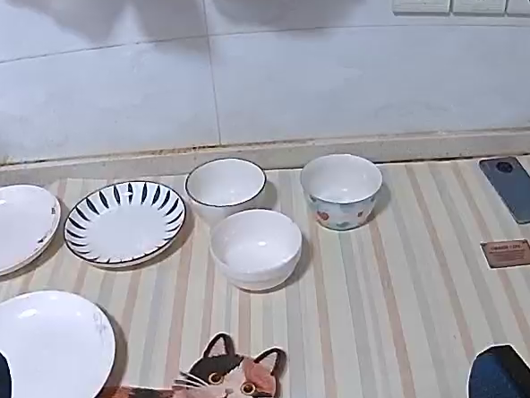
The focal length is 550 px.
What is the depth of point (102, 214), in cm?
83.8
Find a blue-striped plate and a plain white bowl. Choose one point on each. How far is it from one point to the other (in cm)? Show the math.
Blue-striped plate: pixel (124, 223), depth ≈ 82.3 cm
Plain white bowl: pixel (255, 247), depth ≈ 73.0 cm
Difference in the image plane ≈ 19.8 cm
Depth difference = 82.3 - 73.0 = 9.3 cm
Straight-line distance = √(difference in the image plane² + depth difference²) = √(19.8² + 9.3²) = 21.9 cm
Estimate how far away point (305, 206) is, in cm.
81.7
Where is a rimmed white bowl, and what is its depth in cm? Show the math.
Location: (226, 186)
Opposite edges: (191, 203), (260, 168)
Size in pixels = √((260 - 191)² + (203 - 168)²) = 77 px
True size ≈ 11.2 cm
Depth = focal length × true size / size in pixels = 550 × 11.2 / 77 = 80.0 cm
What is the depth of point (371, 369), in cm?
58.2
